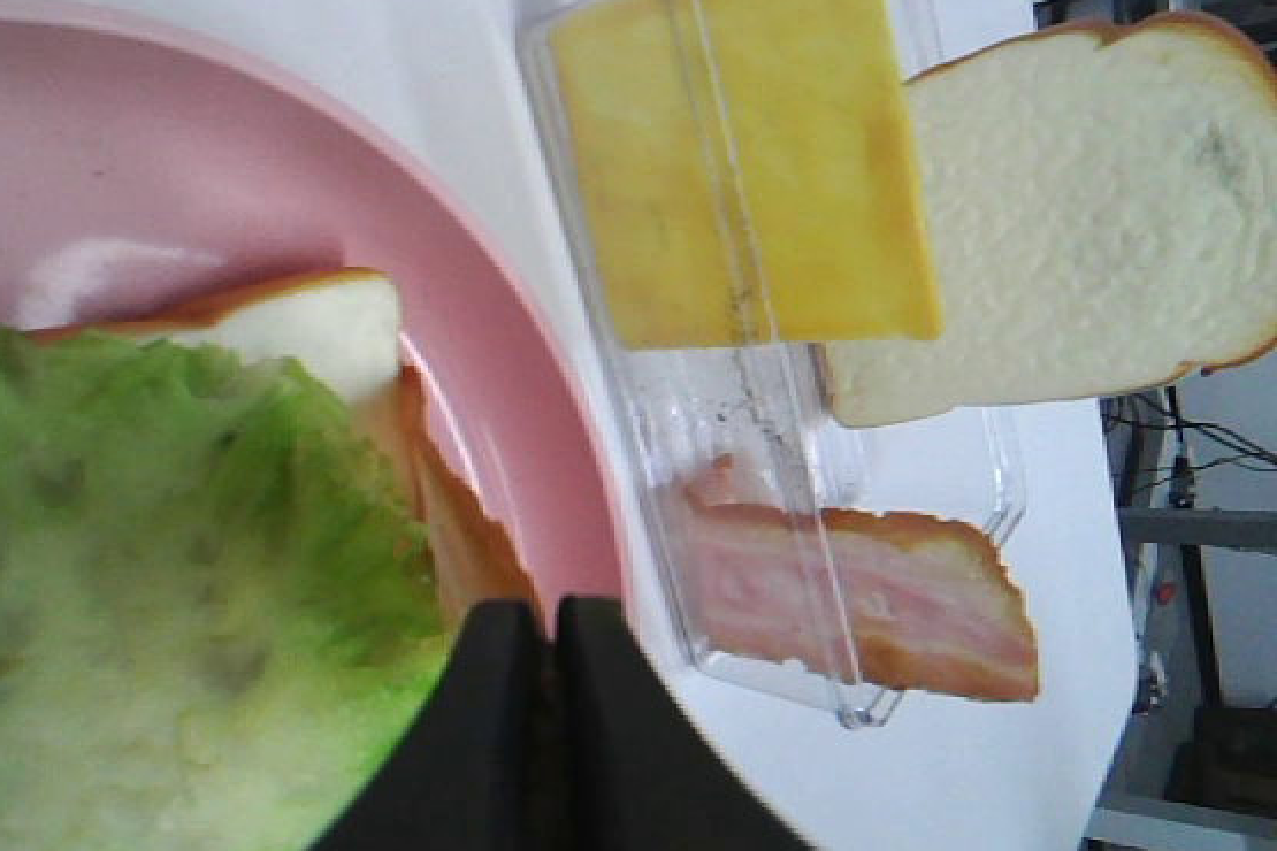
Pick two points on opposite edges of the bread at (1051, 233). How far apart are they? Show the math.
Real size ≈ 9.9 cm
Endpoints: (1026, 38), (1072, 397)
Size in pixels = √((1072 - 1026)² + (397 - 38)²) = 362 px
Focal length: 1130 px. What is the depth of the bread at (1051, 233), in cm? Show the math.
Depth = focal length · real size / size in pixels = 1130 · 9.9 / 362 = 30.9 cm
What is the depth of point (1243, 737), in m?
3.362
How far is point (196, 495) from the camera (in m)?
0.156
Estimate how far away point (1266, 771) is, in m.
3.255
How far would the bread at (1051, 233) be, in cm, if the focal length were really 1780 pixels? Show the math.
Depth = focal length · real size / size in pixels = 1780 · 9.9 / 362 = 48.7 cm
